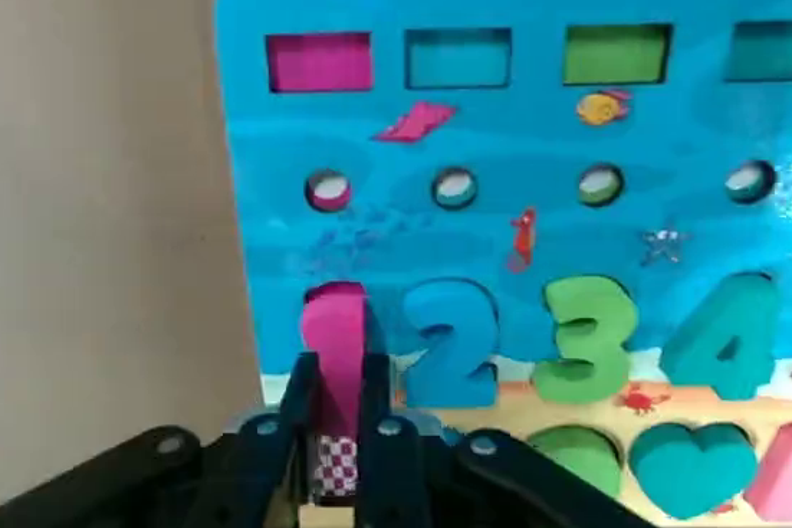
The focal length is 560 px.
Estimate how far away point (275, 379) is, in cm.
16.5
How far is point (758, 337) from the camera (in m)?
0.151
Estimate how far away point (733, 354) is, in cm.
15.4
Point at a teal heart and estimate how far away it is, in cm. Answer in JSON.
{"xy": [686, 468], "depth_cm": 16.7}
